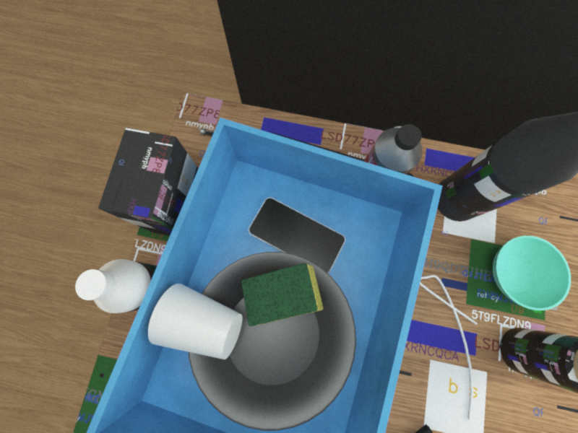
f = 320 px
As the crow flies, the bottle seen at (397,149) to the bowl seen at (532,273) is 30cm.
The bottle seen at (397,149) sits 42cm from the camera.
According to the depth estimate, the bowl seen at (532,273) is 49cm from the camera.
